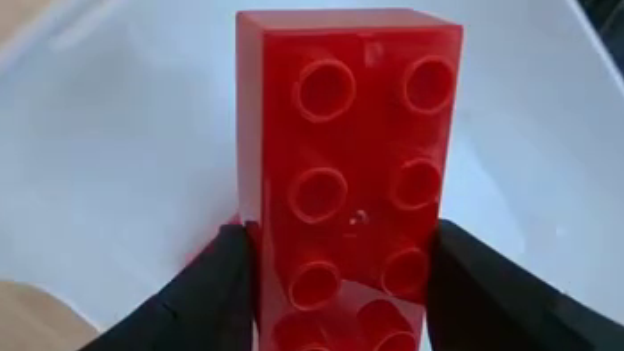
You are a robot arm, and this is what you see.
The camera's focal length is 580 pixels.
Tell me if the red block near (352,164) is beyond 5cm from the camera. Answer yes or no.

yes

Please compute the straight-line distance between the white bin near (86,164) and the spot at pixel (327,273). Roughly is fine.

11cm

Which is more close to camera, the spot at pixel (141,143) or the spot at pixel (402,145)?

the spot at pixel (402,145)

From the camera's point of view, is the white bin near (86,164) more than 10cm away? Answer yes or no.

yes

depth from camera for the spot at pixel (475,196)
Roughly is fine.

22cm

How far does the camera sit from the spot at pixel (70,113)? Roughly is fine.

17cm

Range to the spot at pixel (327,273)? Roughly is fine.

9cm

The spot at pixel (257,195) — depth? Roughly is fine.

9cm

